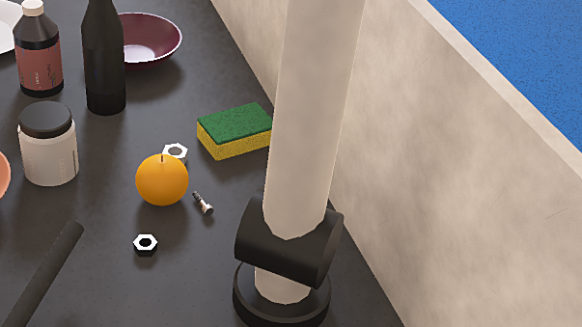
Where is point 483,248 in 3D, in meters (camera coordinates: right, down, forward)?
(0.180, 0.080, 0.742)

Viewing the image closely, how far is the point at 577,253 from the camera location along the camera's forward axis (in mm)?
620

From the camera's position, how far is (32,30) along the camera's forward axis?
1.12m

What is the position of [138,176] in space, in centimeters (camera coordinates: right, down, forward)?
(-19.8, 1.6, 99.9)

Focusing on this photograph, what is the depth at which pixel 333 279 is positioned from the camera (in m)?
0.96

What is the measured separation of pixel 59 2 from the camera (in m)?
1.41

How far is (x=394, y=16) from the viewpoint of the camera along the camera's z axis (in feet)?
2.72

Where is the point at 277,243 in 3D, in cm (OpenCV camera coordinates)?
(-1.4, 8.4, 81.5)

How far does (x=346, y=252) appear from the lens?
1.00m

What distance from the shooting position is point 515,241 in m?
0.69

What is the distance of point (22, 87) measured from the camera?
3.870 ft

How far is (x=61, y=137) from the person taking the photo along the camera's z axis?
3.242 ft
